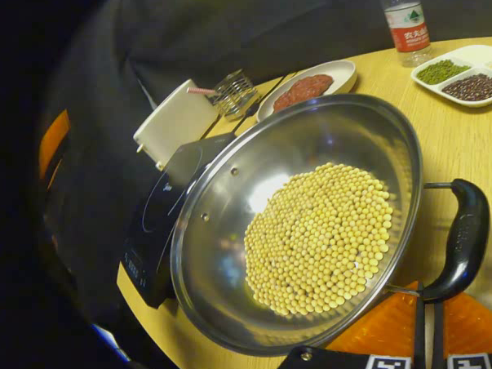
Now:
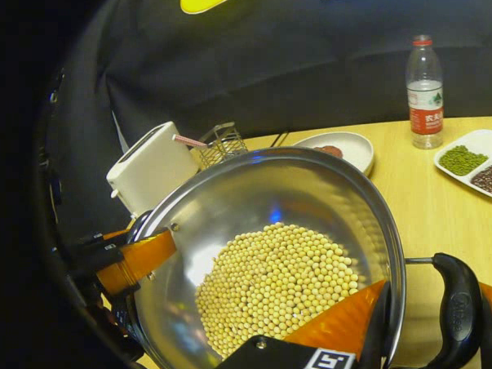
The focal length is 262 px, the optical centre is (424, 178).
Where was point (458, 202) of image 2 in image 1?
[427, 112]
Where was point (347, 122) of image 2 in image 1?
[348, 54]
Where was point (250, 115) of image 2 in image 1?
[259, 61]
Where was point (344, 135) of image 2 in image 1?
[336, 63]
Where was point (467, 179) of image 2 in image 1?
[439, 87]
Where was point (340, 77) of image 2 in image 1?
[335, 16]
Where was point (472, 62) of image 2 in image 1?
out of view
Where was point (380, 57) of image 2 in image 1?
out of view
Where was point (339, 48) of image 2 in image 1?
out of view
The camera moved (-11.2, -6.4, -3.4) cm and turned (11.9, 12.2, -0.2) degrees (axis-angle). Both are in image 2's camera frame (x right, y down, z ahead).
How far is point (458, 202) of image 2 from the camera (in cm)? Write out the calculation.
In image 1: (427, 112)
Lens distortion: too large to triangulate
Depth by eye: about 36.3 cm
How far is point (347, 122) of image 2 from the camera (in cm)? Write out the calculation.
In image 1: (348, 54)
Lens distortion: too large to triangulate
Depth by eye: about 57.6 cm
